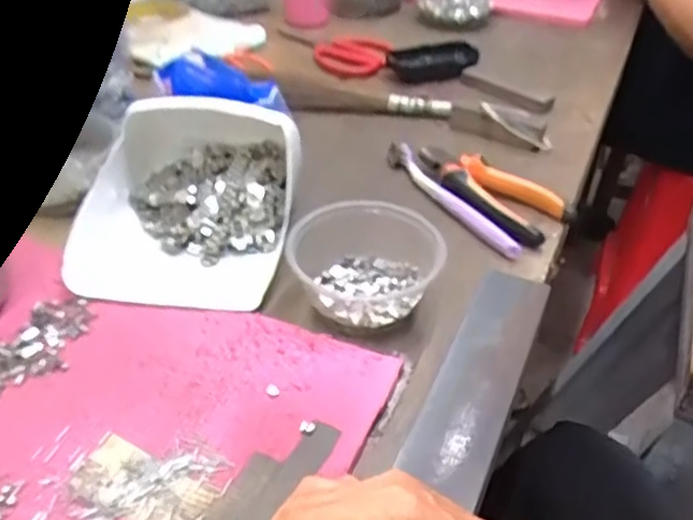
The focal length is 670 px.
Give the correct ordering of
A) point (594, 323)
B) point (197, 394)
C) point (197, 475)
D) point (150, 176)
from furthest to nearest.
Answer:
point (594, 323) → point (150, 176) → point (197, 394) → point (197, 475)

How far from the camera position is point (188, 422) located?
395mm

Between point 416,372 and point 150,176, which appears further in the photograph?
point 150,176

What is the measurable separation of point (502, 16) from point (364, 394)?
0.732 metres

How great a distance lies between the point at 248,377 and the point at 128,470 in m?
0.089

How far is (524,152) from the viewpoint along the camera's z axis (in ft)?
2.202

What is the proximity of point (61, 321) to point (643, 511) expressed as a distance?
490 millimetres

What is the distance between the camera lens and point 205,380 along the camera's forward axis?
0.421m

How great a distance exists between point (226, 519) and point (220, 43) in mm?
639

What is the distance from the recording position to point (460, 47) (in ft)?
2.613

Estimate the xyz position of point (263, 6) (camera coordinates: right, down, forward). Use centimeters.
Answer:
(-11.6, -35.5, 94.4)

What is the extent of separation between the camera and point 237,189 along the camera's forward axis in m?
0.537

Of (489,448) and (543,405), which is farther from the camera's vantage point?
(543,405)

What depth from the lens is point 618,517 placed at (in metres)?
0.576

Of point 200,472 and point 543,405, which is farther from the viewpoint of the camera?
point 543,405

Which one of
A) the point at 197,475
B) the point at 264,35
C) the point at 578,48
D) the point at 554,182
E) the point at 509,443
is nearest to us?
the point at 197,475

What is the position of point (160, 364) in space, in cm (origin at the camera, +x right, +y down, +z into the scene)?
(-11.9, 6.7, 43.2)

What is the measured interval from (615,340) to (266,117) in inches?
22.17

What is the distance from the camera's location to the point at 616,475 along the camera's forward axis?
57.3 cm

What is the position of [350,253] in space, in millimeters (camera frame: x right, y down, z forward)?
(3, -5, 511)

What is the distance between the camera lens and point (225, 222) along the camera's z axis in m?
0.525

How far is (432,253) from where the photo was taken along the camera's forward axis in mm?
485

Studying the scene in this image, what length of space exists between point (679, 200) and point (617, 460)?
0.801 metres
